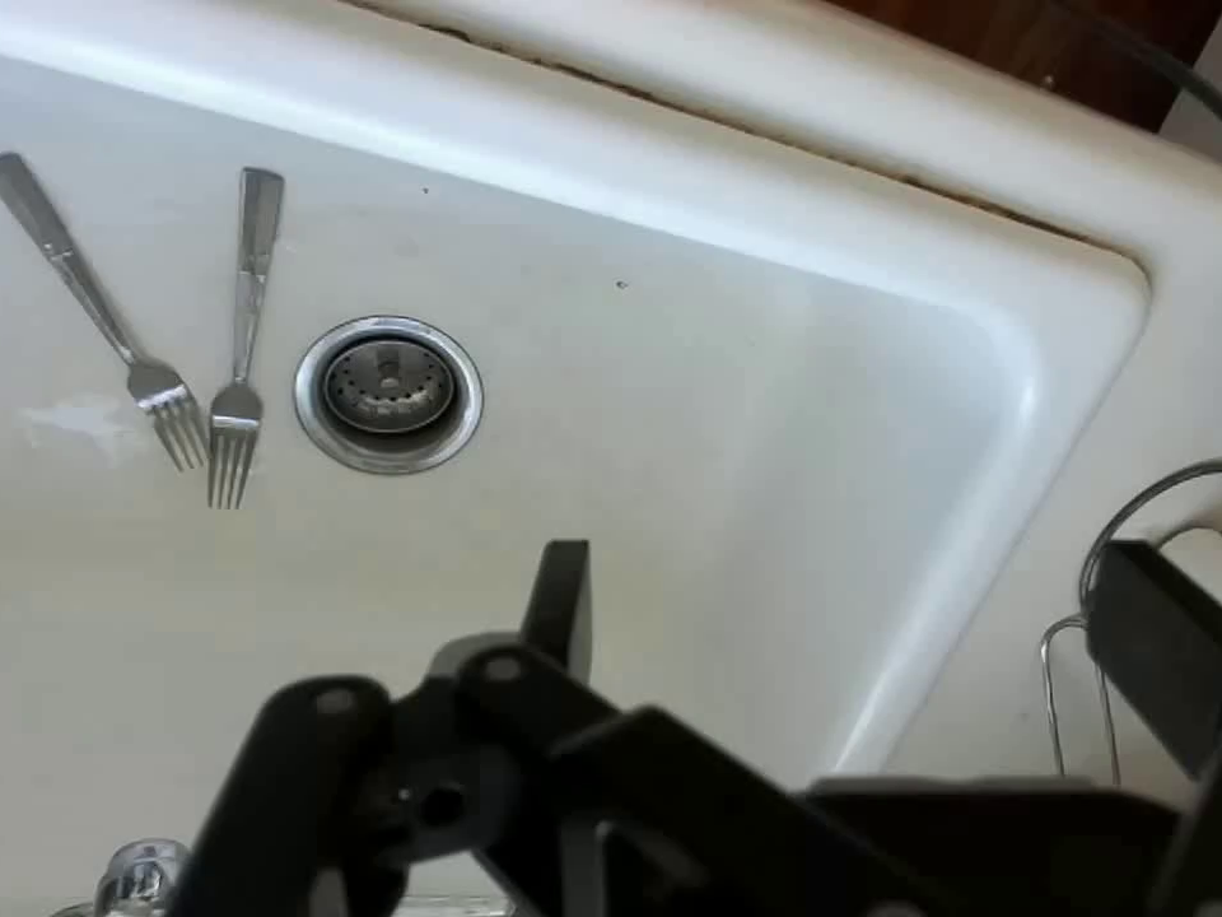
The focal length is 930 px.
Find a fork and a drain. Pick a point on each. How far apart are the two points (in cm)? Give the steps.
Fork: at (157, 386), depth ≈ 54.4 cm
Drain: at (388, 383), depth ≈ 59.3 cm
Difference in the image plane ≈ 12.0 cm
Depth difference = 59.3 − 54.4 = 4.9 cm
Distance = √(difference in the image plane² + depth difference²) = √(12.0² + 4.9²) = 13.0 cm
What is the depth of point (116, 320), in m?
0.519
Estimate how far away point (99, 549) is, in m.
0.589
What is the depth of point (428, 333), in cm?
57.1
